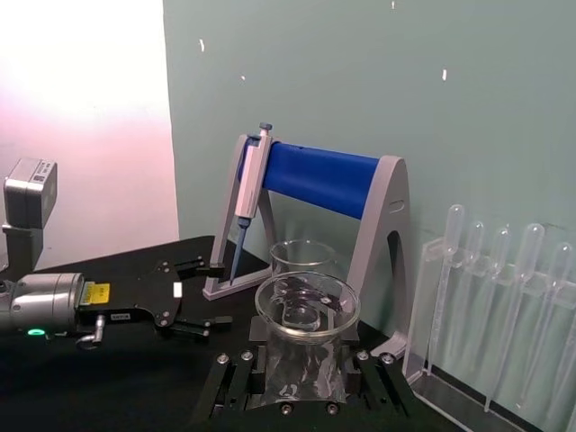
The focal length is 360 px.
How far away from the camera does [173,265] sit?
0.401 m

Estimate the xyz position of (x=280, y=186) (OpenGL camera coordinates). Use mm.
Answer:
(-7, 41, -493)

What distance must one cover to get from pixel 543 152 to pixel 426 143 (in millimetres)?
122

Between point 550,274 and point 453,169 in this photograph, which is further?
point 453,169

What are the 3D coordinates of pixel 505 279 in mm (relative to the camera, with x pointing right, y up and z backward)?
(200, -58, -320)

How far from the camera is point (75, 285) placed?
0.338 metres

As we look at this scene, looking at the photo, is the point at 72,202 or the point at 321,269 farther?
the point at 72,202

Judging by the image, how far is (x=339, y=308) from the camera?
16.1 centimetres

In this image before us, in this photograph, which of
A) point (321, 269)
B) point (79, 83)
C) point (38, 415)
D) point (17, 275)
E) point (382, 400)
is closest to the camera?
point (382, 400)

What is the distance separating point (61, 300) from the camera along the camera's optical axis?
1.076ft

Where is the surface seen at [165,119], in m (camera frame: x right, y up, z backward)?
(-0.346, 0.278, -1.013)

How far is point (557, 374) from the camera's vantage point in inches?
13.88

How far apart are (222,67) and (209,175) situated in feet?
0.886

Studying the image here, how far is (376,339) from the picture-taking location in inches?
20.25

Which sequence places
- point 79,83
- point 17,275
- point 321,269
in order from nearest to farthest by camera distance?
point 17,275 < point 321,269 < point 79,83

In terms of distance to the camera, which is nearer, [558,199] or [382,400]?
[382,400]

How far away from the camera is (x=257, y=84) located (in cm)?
66.7

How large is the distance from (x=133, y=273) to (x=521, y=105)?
0.652 m

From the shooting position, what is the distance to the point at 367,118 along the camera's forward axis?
0.486 meters

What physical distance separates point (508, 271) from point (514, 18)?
0.778 ft

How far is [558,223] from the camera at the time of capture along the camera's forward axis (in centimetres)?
33.3

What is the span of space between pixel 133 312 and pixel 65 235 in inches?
30.38

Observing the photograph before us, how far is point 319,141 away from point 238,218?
0.594 feet
